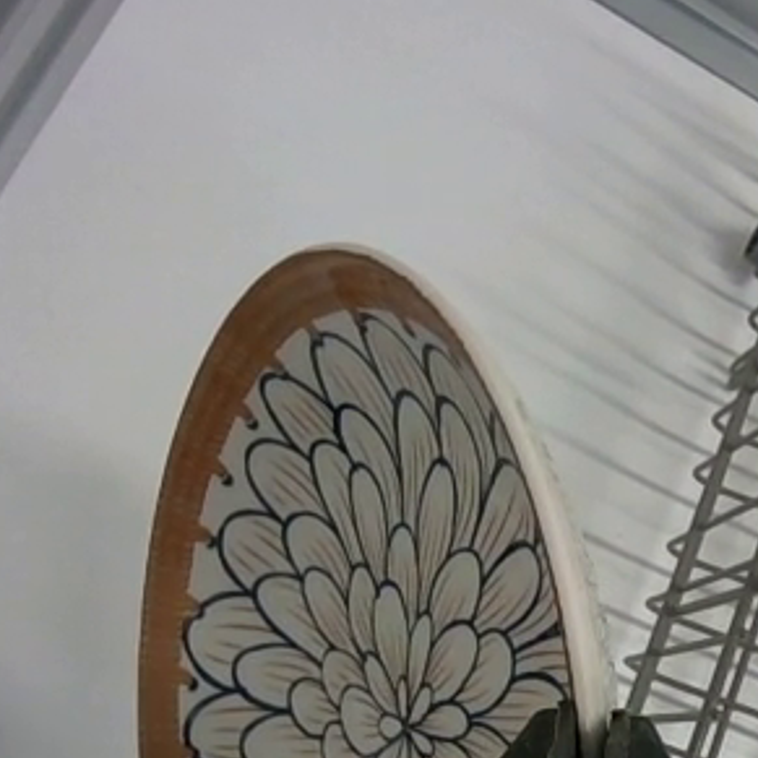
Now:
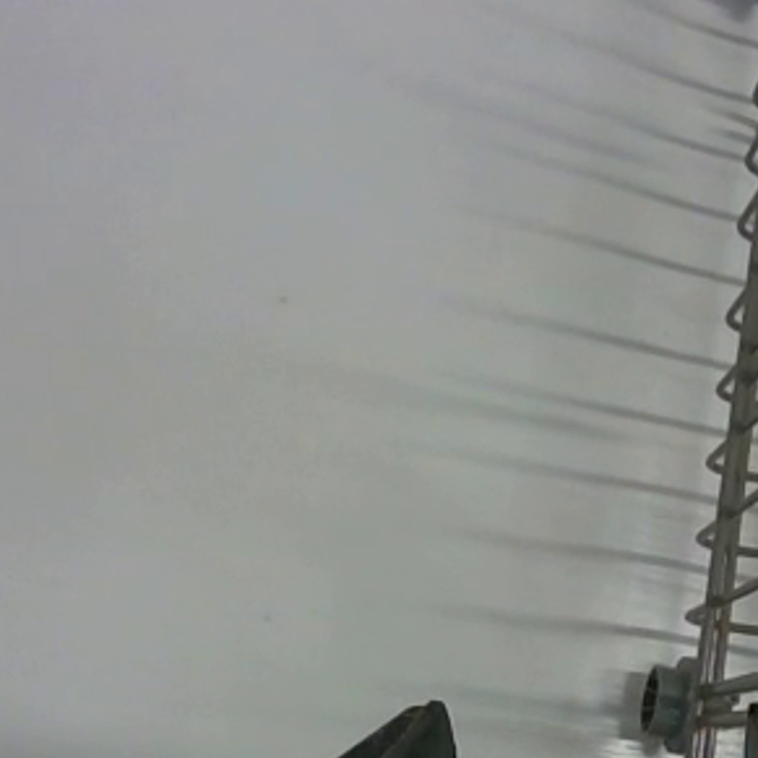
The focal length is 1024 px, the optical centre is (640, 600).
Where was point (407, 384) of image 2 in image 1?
hidden
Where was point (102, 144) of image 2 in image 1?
[187, 271]
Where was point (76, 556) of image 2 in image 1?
[79, 617]
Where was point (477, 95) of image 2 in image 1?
[509, 300]
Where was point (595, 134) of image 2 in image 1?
[597, 354]
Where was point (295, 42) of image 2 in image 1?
[369, 222]
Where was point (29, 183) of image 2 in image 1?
[117, 291]
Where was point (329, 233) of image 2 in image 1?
hidden
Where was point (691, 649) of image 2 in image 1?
out of view
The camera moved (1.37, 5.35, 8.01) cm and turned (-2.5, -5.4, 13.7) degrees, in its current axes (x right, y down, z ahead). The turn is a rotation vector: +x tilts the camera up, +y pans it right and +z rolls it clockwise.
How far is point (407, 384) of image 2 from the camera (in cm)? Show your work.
Same point in image 1: hidden, so can't triangulate
Estimated depth ≈ 39.3 cm
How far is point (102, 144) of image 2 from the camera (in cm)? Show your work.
Same point in image 1: (187, 271)
Lens distortion: small
Without the rotation = (187, 271) rotated by (2.5, 5.4, -13.7) degrees = (225, 338)
Shift in y = 338 − 144 = 194 px
Pixels from centre = 338 − 600 = -262 px
Depth = (focal length × move down − pixels from centre × move ahead) ÷ shift = (1024 × 5.35 − (-262) × 8.01) ÷ 194 = (5478.4 − (-2098.62)) ÷ 194 = 7577.02 ÷ 194 = 39.1 cm
